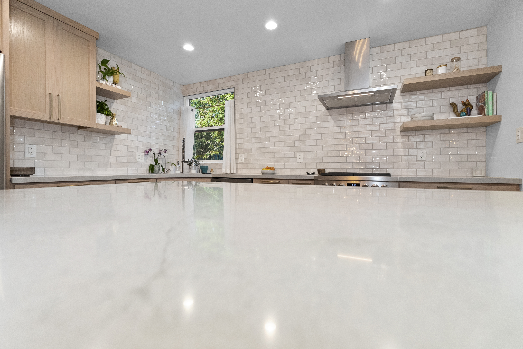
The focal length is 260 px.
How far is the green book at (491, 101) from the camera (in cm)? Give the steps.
Endpoints: (490, 91), (491, 115)
Physical span ≈ 24.9 cm
Span in pixels = √((491 − 490)² + (115 − 91)²) = 24 px
Depth = focal length × physical span ÷ span in pixels = 260 × 24.9 ÷ 24 = 269.8 cm
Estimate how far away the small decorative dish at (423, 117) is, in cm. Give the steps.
Endpoints: (410, 117), (433, 116)
Physical span ≈ 26.5 cm
Span in pixels = √((433 − 410)² + (117 − 116)²) = 23 px
Depth = focal length × physical span ÷ span in pixels = 260 × 26.5 ÷ 23 = 299.6 cm
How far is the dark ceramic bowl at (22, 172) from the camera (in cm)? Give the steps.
Endpoints: (10, 171), (35, 171)
Physical span ≈ 23.1 cm
Span in pixels = 35 − 10 = 25 px
Depth = focal length × physical span ÷ span in pixels = 260 × 23.1 ÷ 25 = 240.2 cm
